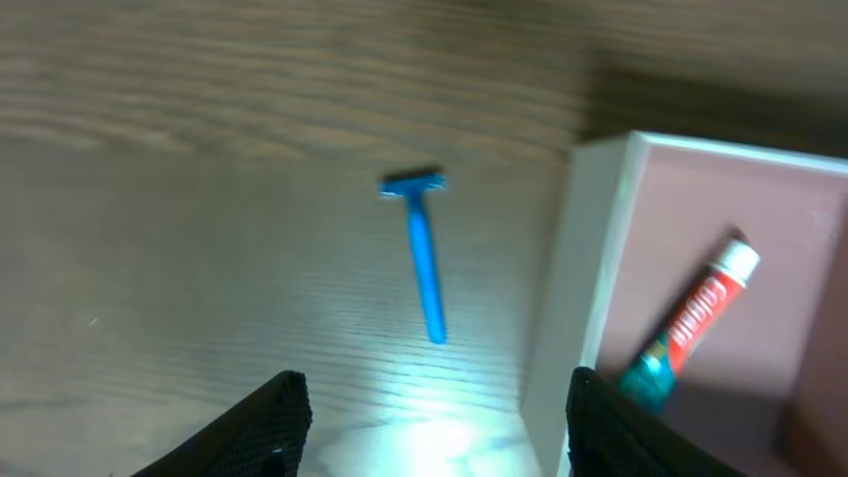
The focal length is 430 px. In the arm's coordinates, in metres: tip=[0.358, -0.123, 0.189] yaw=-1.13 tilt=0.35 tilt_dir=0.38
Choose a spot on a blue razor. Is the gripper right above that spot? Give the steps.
Blue razor: at (407, 186)
Spot straight below the gripper: (420, 259)
Error right in the picture ≈ -0.009 m
Error up in the picture ≈ 0.047 m
Picture right, in the arm's axes = (cos(yaw), sin(yaw)) = (cos(-1.13), sin(-1.13)) = (0.427, -0.904)
Picture up, in the arm's axes = (-sin(yaw), cos(yaw)) = (0.904, 0.427)
Move = error right · picture right + error up · picture up = -0.009 · (0.427, -0.904) + 0.047 · (0.904, 0.427) = (0.039, 0.028) m
New position = tip + move = (0.358, -0.123) + (0.039, 0.028) = (0.397, -0.095) m
Length of the move = √(0.039² + 0.028²) = 0.048 m
Lined up (within 0.02 m)? 0.048 ≥ 0.02, so no
